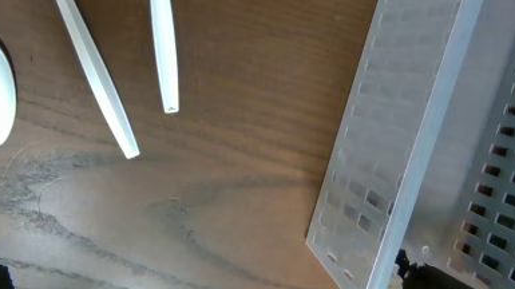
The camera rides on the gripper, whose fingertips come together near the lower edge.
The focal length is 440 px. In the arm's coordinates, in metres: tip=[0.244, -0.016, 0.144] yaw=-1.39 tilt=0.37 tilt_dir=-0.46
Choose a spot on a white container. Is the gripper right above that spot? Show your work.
White container: pixel (478, 166)
Where the gripper would land: (139, 149)
Offset right in the picture ≈ 0.224 m
Offset up in the picture ≈ -0.018 m
Picture right, in the arm's axes = (cos(yaw), sin(yaw)) = (cos(-1.39), sin(-1.39)) = (0.180, -0.984)
Picture up, in the arm's axes = (-sin(yaw), cos(yaw)) = (0.984, 0.180)
Move = offset right * picture right + offset up * picture up = 0.224 * (0.180, -0.984) + (-0.018) * (0.984, 0.180) = (0.023, -0.224) m
Goal = tip + move = (0.244, -0.016) + (0.023, -0.224) = (0.267, -0.240) m
Length of the move = sqrt(0.023^2 + (-0.224)^2) = 0.225 m
Lined up (within 0.02 m)? 0.225 >= 0.02, so no
